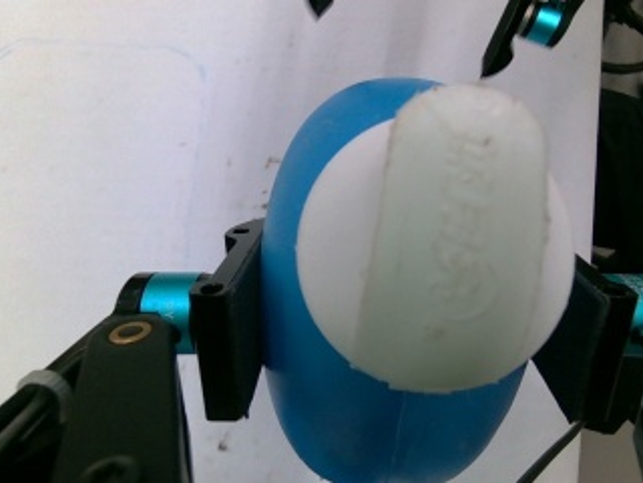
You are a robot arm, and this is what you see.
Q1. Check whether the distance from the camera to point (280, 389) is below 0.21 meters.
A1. Yep.

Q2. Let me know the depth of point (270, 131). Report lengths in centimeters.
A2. 33.9 centimeters from the camera.

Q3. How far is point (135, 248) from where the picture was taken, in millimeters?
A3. 347 millimeters or so.

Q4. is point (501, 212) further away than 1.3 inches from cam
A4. Yep.

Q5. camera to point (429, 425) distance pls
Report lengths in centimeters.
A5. Around 8.1 centimeters.

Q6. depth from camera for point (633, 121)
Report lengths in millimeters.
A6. Approximately 392 millimeters.

